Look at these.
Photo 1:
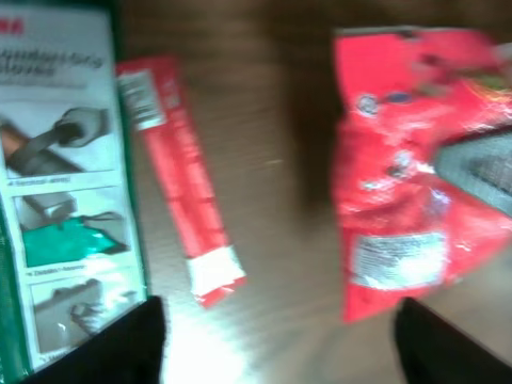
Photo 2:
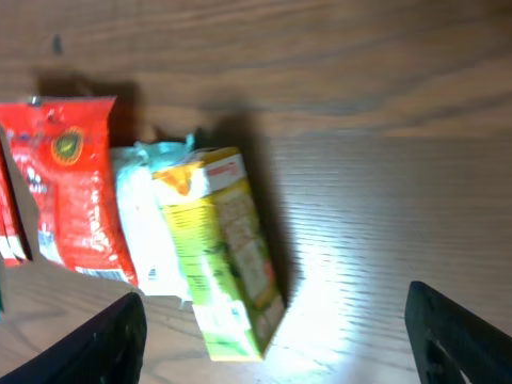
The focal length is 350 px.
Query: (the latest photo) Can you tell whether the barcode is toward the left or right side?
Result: left
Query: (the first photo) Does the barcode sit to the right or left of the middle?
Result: left
